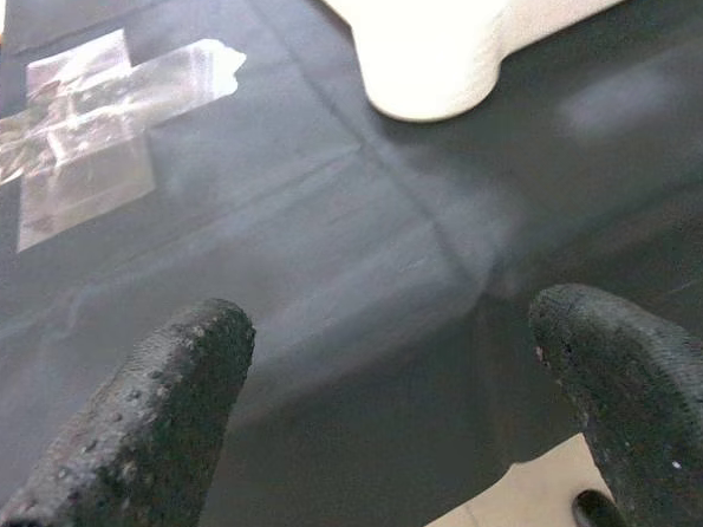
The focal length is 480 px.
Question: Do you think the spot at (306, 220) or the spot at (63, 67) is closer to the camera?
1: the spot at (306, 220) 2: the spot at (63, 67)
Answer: 1: the spot at (306, 220)

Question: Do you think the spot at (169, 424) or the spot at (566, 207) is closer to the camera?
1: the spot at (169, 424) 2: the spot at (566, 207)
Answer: 1: the spot at (169, 424)

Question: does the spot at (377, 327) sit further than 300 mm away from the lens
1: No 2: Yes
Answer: 1: No

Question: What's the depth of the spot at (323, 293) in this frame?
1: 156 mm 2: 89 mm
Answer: 1: 156 mm

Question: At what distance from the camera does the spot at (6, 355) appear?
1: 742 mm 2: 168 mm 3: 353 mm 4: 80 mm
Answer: 2: 168 mm

